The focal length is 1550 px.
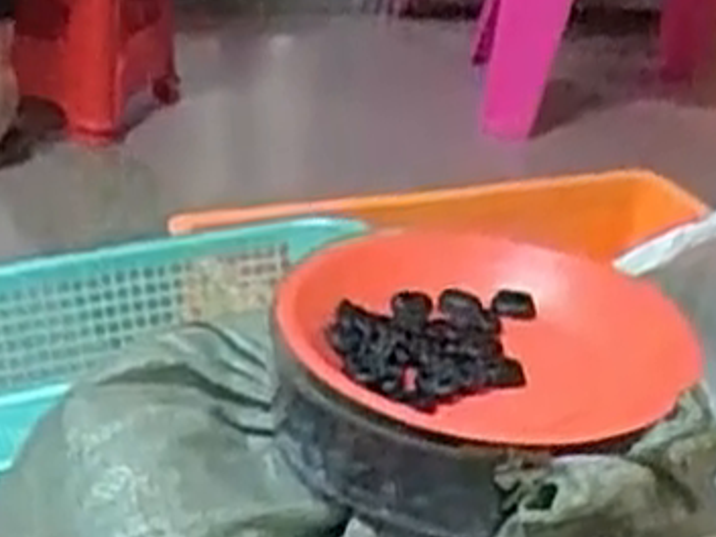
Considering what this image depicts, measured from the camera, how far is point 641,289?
807 mm

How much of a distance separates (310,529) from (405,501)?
46 mm

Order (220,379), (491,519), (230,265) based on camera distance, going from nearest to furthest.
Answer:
(491,519), (220,379), (230,265)

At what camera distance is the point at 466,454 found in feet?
2.199

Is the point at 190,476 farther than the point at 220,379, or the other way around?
the point at 220,379

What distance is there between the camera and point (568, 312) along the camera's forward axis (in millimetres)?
824

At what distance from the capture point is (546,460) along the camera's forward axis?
663mm

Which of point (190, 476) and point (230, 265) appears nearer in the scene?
point (190, 476)

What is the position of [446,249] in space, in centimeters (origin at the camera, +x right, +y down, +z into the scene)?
(4.7, -1.0, 82.5)

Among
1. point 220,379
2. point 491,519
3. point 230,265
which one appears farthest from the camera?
point 230,265

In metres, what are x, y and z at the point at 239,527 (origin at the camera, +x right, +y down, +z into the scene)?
(-0.052, 0.114, 0.684)

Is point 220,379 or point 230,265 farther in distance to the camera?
point 230,265

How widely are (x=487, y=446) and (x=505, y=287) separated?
0.574 feet

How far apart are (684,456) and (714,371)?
0.526ft

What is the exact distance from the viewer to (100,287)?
4.018 ft

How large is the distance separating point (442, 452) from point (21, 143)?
233.1cm

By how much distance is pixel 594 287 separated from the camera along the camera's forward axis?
32.51 inches

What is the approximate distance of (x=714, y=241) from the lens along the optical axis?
2.592 feet

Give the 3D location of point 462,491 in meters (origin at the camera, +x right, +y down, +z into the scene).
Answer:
(0.046, 0.098, 0.682)

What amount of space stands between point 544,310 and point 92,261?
1.644 feet

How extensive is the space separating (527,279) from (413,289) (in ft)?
0.213

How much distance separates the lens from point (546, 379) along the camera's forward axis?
74.5 cm

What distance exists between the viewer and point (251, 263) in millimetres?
1300
